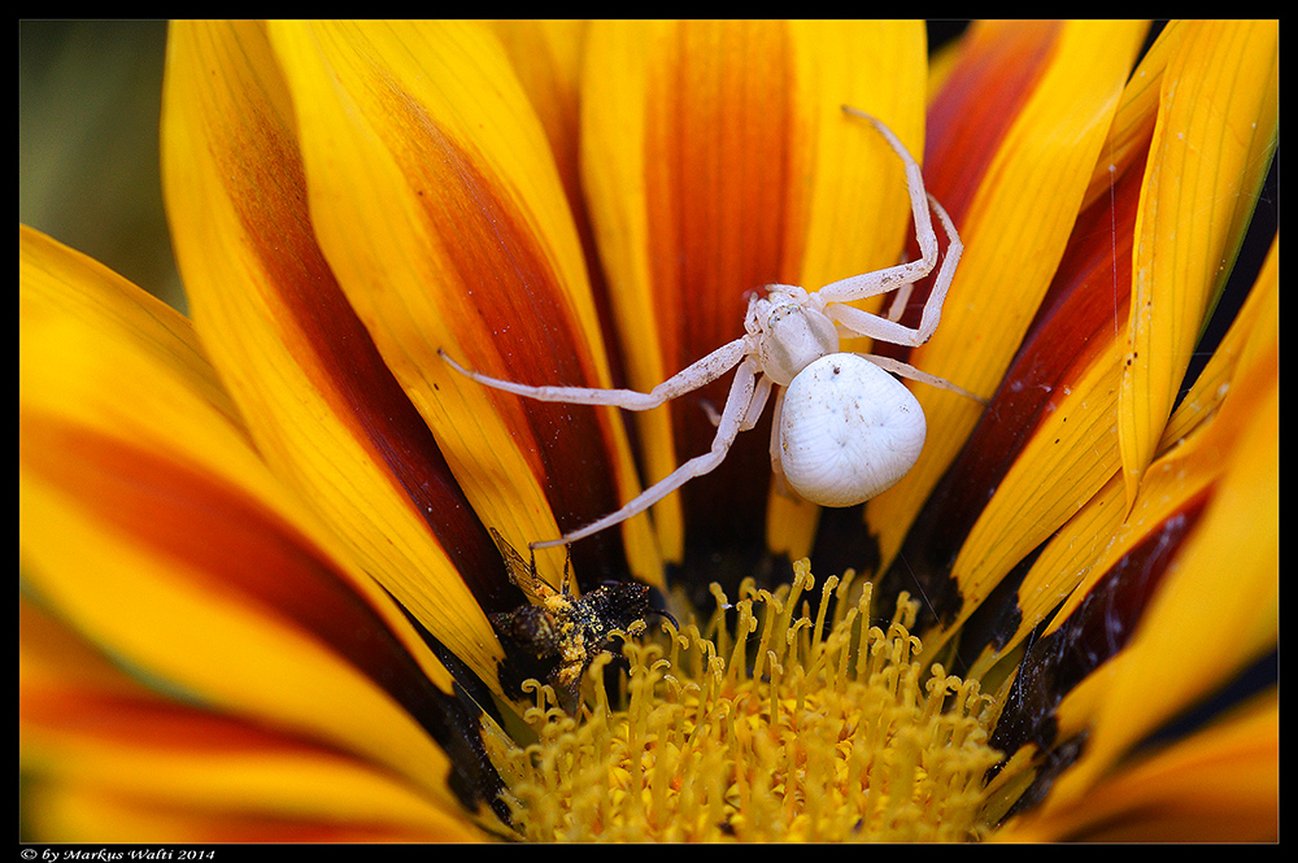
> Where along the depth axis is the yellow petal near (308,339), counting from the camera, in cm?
Around 5.2 cm
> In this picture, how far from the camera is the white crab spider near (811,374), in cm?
Around 6.0 cm
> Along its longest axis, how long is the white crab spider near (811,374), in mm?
Around 22 mm
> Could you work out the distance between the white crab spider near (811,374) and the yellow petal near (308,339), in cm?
Around 2.1 cm
